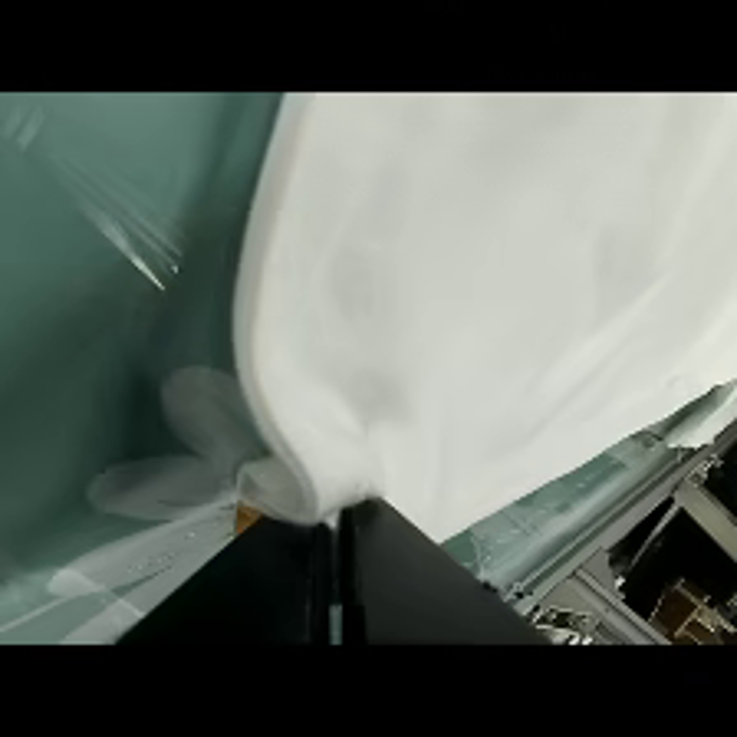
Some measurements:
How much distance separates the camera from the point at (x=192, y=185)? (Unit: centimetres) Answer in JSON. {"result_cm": 10.0}
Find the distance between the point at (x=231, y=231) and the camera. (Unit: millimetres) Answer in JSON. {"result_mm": 109}
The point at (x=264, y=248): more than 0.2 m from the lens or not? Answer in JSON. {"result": false}
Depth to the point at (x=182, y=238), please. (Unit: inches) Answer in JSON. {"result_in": 4.1}
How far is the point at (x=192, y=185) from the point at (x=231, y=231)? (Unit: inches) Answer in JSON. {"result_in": 0.4}
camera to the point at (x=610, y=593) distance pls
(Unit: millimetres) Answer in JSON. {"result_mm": 501}
